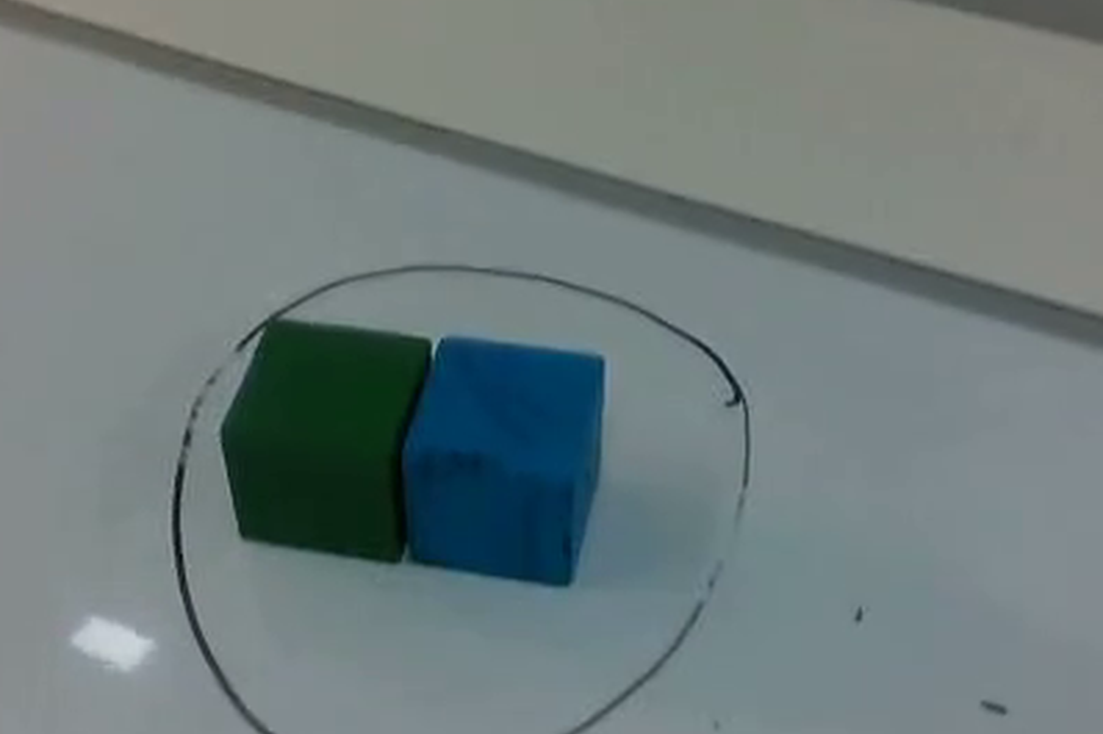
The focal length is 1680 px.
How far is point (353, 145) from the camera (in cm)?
63.3
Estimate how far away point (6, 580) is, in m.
0.498
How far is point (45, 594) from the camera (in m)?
0.495
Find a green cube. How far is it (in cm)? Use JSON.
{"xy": [314, 427], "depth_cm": 46.4}
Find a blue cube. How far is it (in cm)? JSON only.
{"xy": [505, 427], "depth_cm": 46.0}
